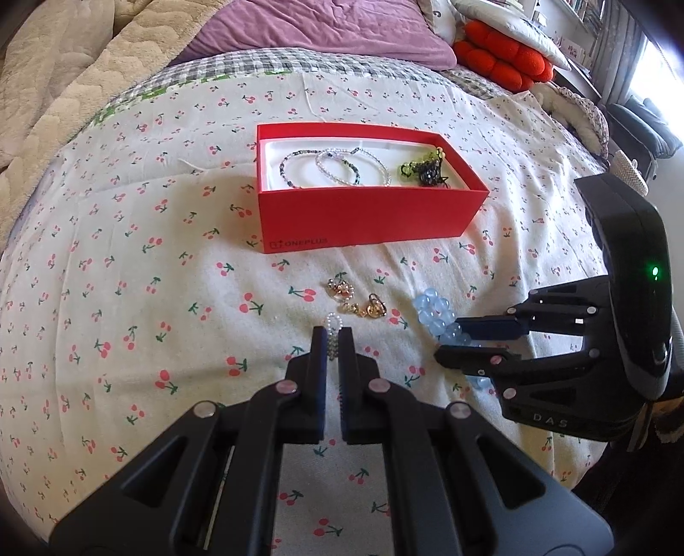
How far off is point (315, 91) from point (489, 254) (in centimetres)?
31.5

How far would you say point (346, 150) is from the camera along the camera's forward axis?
0.21 m

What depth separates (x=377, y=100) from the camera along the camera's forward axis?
34.8cm

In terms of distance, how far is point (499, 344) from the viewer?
0.16 m

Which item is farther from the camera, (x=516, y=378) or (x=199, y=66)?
(x=199, y=66)

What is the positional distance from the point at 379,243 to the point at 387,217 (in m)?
0.03

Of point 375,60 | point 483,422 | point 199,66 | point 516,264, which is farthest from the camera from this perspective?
point 375,60

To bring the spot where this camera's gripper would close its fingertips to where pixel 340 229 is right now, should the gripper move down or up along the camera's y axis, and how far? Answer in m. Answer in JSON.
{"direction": "up", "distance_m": 0.062}

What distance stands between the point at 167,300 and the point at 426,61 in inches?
32.09

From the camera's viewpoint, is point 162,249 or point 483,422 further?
point 162,249

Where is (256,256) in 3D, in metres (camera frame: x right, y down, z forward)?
(-0.053, -0.009, 0.181)

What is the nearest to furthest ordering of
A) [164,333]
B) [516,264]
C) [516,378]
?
[516,378]
[164,333]
[516,264]

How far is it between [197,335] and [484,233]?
25.4 cm

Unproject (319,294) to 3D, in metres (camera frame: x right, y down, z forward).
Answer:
(-0.007, 0.017, 0.174)

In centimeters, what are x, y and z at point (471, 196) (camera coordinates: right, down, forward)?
(11.0, -5.7, 17.9)

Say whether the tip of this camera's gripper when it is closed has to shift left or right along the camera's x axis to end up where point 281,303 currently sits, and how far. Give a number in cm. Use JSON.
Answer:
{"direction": "left", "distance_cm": 3.1}

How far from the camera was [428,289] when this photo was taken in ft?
0.62

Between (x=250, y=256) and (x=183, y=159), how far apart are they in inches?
5.65

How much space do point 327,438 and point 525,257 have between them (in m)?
0.25

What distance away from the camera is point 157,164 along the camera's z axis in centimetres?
20.9

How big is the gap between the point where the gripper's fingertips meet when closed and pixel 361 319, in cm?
4.4

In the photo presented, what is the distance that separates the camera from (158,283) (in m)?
0.15

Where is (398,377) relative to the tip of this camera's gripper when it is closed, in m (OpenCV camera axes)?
(0.042, 0.032, 0.020)

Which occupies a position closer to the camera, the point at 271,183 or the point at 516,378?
the point at 516,378

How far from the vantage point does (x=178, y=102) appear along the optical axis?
0.26 m

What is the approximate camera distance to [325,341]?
0.354 ft

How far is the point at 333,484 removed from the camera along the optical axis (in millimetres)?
107
